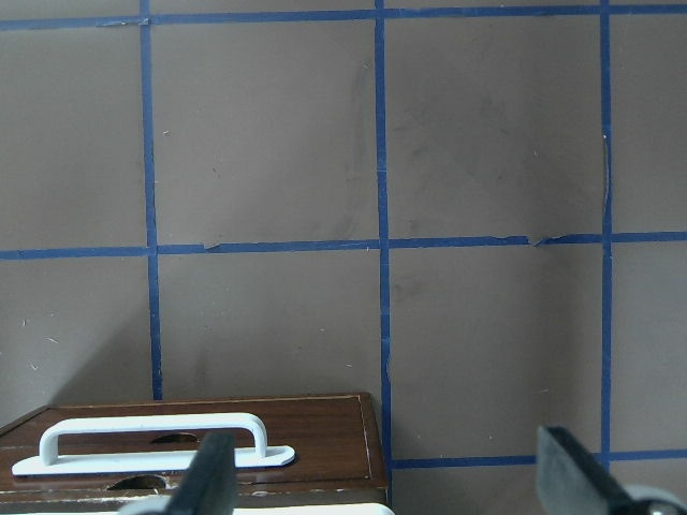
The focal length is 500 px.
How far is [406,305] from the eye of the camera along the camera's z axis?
52.7 centimetres

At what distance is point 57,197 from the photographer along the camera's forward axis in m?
0.518

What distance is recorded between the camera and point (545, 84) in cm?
51.7

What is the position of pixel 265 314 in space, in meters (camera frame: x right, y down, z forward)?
(-0.084, 0.058, 0.526)

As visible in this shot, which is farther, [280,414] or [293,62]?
[293,62]

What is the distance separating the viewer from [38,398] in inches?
20.83

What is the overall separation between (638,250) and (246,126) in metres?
0.433

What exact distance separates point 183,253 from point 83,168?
135 millimetres

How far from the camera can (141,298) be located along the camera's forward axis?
1.720 ft

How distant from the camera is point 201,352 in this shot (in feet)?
1.730

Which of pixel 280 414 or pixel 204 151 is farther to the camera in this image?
pixel 204 151

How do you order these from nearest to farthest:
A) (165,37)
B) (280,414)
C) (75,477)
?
(75,477)
(280,414)
(165,37)

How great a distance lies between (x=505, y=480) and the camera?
1.764 feet

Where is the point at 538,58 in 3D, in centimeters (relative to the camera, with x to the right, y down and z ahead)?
(20.0, -20.9, 51.6)

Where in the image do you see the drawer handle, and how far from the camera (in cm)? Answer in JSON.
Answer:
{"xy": [152, 423], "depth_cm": 36.8}

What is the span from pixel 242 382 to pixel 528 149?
388 mm

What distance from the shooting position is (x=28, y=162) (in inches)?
20.33

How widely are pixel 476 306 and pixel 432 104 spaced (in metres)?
0.216
